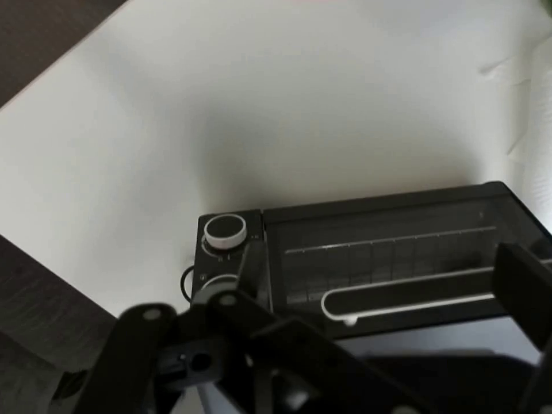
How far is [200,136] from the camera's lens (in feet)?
1.52

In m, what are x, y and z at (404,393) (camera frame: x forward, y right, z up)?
(0.072, 0.022, -0.032)

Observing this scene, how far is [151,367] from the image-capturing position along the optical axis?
92 millimetres

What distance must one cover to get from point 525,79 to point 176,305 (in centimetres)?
51.6

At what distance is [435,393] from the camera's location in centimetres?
8.2

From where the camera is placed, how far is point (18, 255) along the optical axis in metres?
0.93

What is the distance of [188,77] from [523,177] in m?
0.41

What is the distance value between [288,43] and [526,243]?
1.030ft

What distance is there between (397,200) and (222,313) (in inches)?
15.84

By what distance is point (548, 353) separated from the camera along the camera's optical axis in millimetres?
84

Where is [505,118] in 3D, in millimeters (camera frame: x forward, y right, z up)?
(475, 267, 103)

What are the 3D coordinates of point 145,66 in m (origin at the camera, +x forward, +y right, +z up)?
(0.426, -0.128, 0.138)

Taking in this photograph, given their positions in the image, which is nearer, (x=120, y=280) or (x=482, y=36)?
(x=482, y=36)

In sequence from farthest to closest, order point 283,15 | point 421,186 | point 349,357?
point 421,186
point 283,15
point 349,357

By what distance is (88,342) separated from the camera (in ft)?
3.44

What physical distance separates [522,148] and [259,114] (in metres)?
0.32

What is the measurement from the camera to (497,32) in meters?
0.42

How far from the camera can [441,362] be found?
0.09 m

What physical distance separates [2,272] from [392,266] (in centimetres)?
87.6

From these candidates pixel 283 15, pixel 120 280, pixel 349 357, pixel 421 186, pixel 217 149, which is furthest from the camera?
pixel 120 280

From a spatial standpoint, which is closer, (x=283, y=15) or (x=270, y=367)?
(x=270, y=367)

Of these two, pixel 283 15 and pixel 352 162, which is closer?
pixel 283 15

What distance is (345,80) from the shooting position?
442mm
